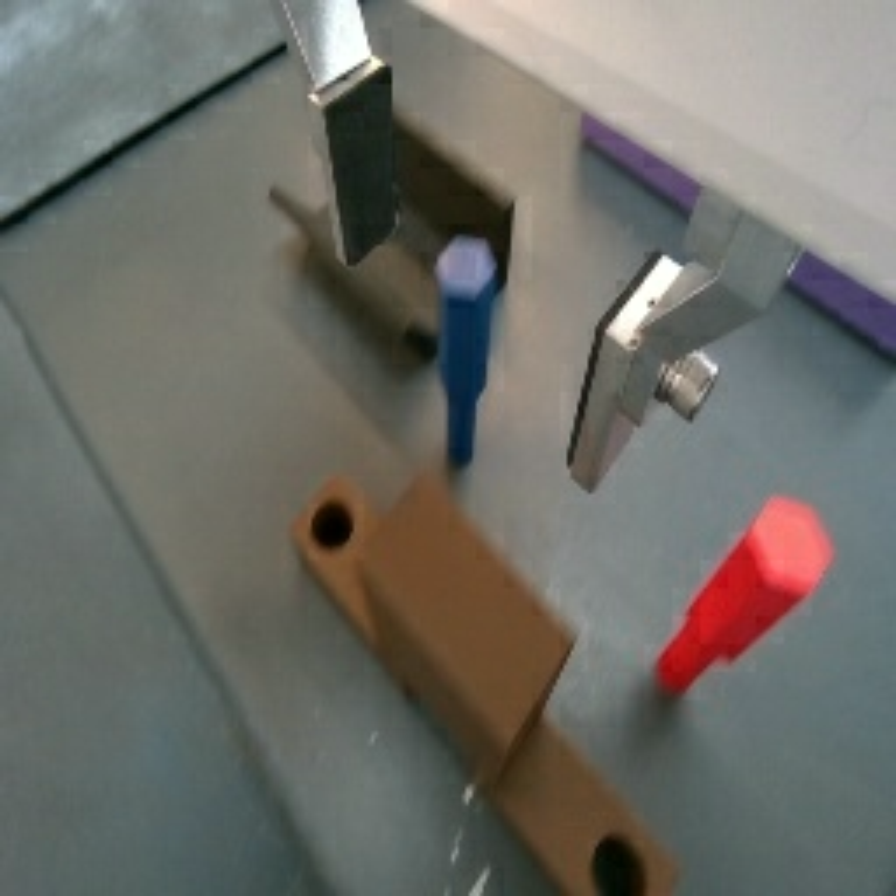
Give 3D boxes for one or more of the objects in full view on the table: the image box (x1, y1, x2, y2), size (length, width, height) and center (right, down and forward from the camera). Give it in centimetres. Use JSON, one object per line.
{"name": "brown block with holes", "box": [360, 476, 574, 784], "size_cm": [5.9, 3.2, 10.0], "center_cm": [0.4, 6.0, 19.7]}
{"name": "red hexagonal peg", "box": [654, 497, 833, 693], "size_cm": [2.3, 2.0, 10.0], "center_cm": [10.2, 4.8, 20.5]}

